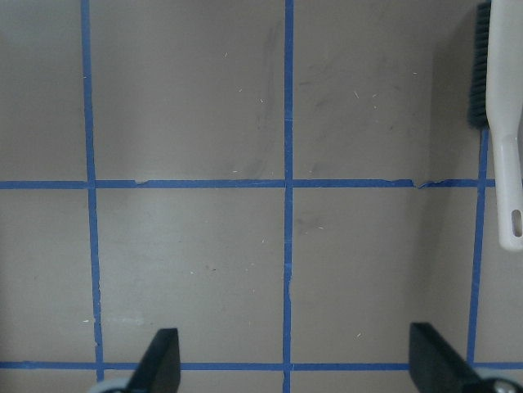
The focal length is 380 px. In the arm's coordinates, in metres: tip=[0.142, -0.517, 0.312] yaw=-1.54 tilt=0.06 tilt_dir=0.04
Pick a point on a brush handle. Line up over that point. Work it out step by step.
Brush handle: at (509, 190)
Spot straight below the gripper: (275, 233)
Offset right in the image ≈ 0.243 m
Offset up in the image ≈ 0.051 m
Image right, in the arm's axes = (cos(yaw), sin(yaw)) = (cos(-1.54), sin(-1.54)) = (0.031, -1.000)
Image up, in the arm's axes = (-sin(yaw), cos(yaw)) = (1.000, 0.031)
Move = offset right × image right + offset up × image up = 0.243 × (0.031, -1.000) + 0.051 × (1.000, 0.031) = (0.059, -0.241) m
Target = tip + move = (0.142, -0.517) + (0.059, -0.241) = (0.201, -0.758) m
Length of the move = √(0.059² + (-0.241)²) = 0.248 m
Lined up before moving (within 0.02 m)? 0.248 ≥ 0.02, so no
